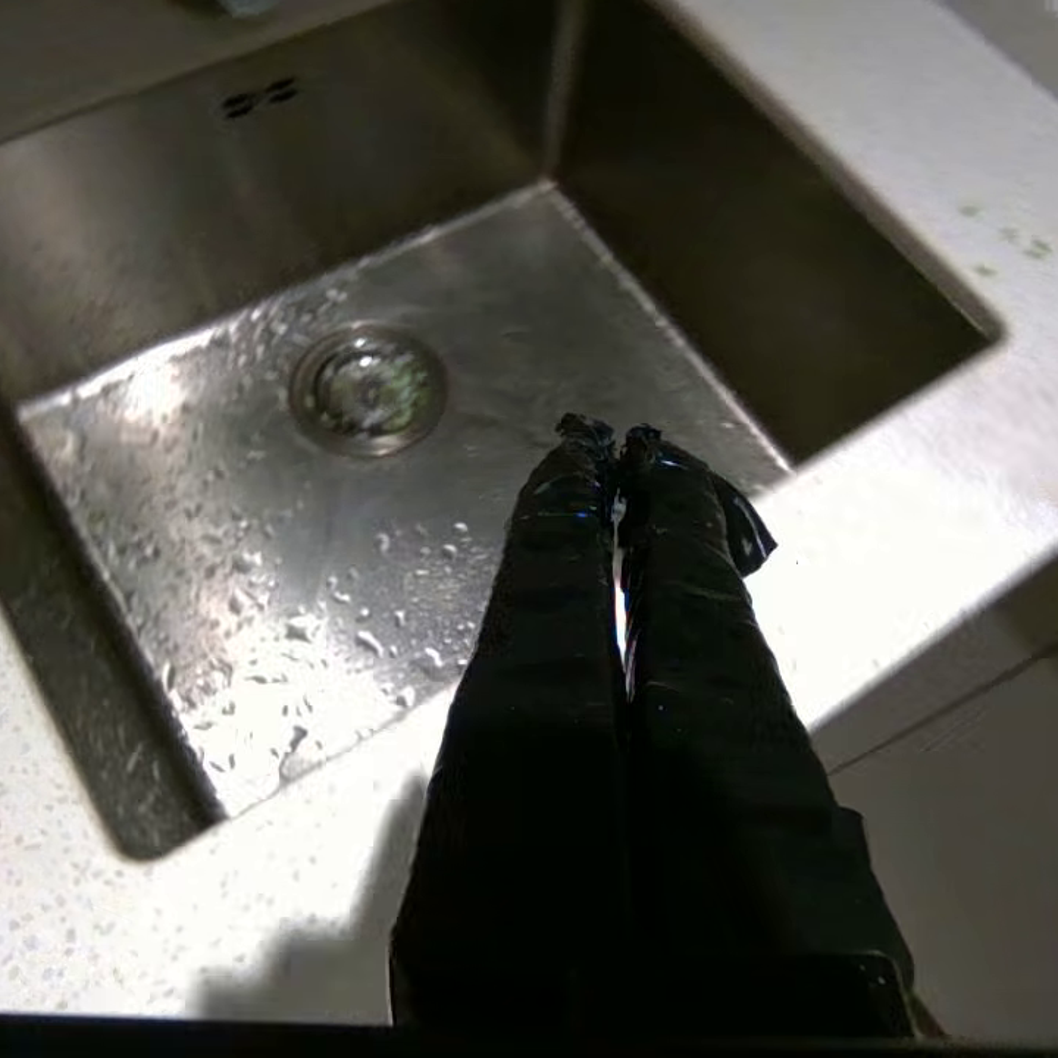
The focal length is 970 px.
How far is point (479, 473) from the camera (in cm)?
69.6
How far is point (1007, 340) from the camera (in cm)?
51.3
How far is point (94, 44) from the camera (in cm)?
55.6
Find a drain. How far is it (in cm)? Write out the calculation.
Location: (368, 376)
Edge pixels: (292, 374), (442, 407)
Size in pixels = √((442 − 292)² + (407 − 374)²) = 154 px
Actual size ≈ 11.3 cm
Distance from the camera = focal length × actual size ÷ size in pixels = 970 × 11.3 ÷ 154 = 71.2 cm
